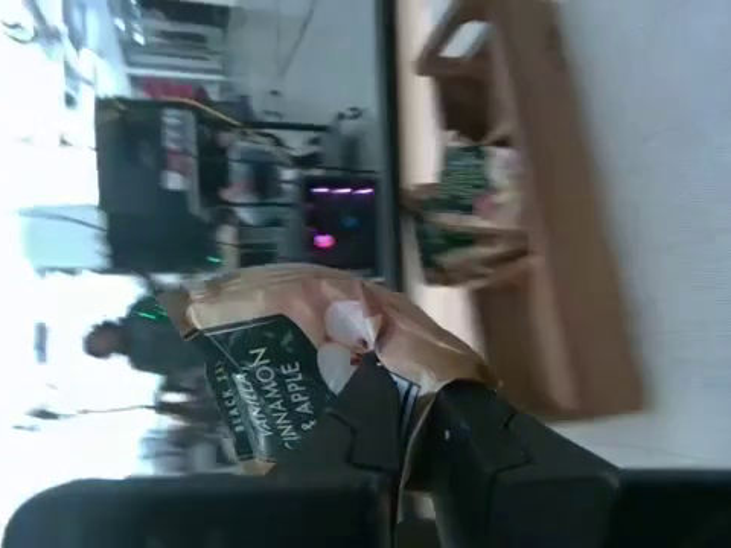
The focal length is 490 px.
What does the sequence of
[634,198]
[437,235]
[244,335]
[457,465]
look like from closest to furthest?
[457,465] → [244,335] → [634,198] → [437,235]

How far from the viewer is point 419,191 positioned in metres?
0.293

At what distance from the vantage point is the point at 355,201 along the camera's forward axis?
2586mm

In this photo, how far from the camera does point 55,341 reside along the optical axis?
10.361 ft

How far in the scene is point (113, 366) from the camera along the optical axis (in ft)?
10.659

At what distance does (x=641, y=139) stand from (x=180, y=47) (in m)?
4.133

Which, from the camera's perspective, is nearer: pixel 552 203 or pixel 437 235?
pixel 552 203

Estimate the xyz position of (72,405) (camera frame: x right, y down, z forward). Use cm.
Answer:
(-194.2, 87.2, 318.7)

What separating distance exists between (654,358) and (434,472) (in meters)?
0.208

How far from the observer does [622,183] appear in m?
0.259

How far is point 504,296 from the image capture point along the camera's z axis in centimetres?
29.7

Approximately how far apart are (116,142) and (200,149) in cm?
46.8

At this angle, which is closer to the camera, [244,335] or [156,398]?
[244,335]

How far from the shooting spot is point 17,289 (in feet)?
10.144

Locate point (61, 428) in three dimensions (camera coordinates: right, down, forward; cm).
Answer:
(-201.1, 102.3, 317.9)

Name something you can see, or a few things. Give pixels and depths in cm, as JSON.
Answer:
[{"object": "crinkled tan foil tea packet", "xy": [297, 343], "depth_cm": 11.2}]

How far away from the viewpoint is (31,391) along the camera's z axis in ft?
10.237

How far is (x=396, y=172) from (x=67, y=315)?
3.346m
